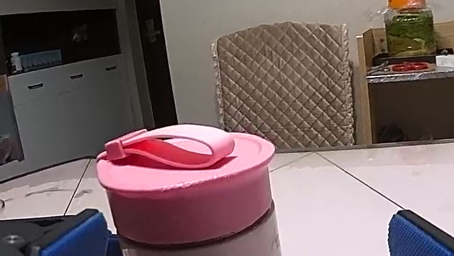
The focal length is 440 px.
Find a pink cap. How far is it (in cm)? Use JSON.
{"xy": [178, 185], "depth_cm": 17.5}
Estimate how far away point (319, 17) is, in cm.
133.6
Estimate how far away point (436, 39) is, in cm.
120.4
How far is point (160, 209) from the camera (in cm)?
17.7
